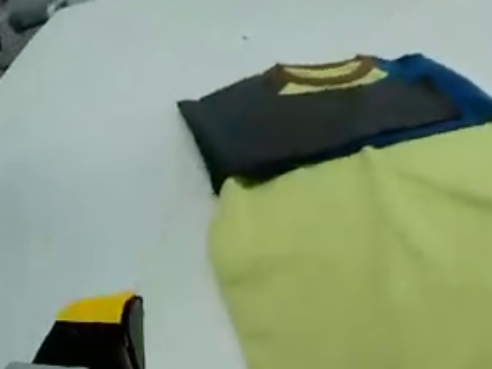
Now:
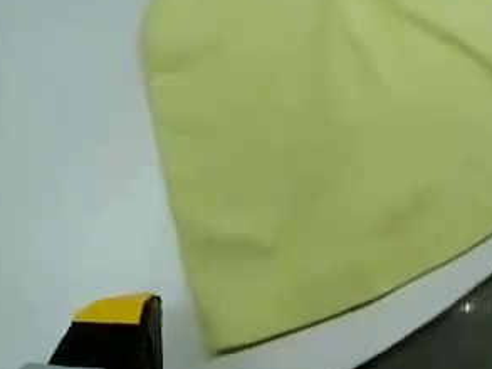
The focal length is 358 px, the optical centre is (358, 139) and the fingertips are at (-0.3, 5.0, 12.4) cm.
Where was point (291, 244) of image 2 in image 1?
out of view
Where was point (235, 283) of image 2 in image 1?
out of view
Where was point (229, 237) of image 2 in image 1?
out of view
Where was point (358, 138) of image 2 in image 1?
[415, 324]
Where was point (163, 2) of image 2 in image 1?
[226, 220]
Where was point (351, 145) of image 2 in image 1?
[409, 332]
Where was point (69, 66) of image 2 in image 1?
[147, 279]
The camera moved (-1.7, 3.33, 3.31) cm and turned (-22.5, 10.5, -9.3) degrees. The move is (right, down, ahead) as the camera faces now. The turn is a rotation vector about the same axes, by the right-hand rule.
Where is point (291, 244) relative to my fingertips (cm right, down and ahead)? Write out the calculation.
In image 1: out of view, so can't triangulate
Depth ≈ 15.6 cm
Right of the camera ≈ -3.1 cm
Down from the camera ≈ 4.8 cm
From the fingertips = (right, down, depth) - fingertips = (-3.1, 4.8, 15.6) - (-0.3, 5.0, 12.4) = (-2.8, -0.2, 3.2) cm
Between the fingers? no
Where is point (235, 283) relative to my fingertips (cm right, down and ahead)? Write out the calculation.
In image 1: out of view, so can't triangulate
Depth ≈ 13.8 cm
Right of the camera ≈ -5.3 cm
Down from the camera ≈ 6.2 cm
From the fingertips = (right, down, depth) - fingertips = (-5.3, 6.2, 13.8) - (-0.3, 5.0, 12.4) = (-5.0, 1.2, 1.4) cm
Between the fingers? no
